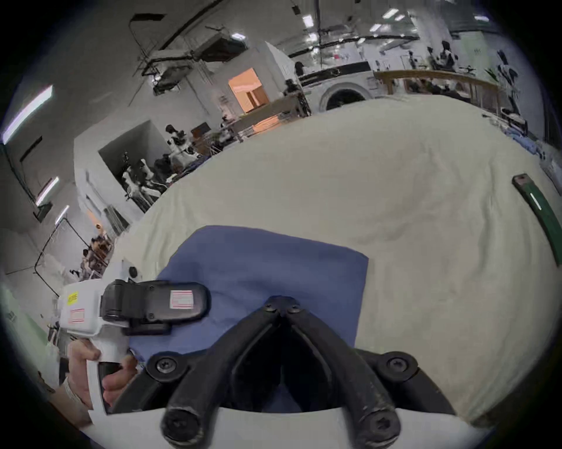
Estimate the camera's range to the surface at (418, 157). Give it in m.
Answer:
0.196 m
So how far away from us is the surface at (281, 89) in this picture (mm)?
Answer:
4584 mm
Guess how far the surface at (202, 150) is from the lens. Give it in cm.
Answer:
408.7 cm
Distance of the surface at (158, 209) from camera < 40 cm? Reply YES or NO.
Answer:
NO
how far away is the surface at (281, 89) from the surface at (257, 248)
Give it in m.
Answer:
6.462 m
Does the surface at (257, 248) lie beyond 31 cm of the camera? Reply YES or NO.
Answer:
NO
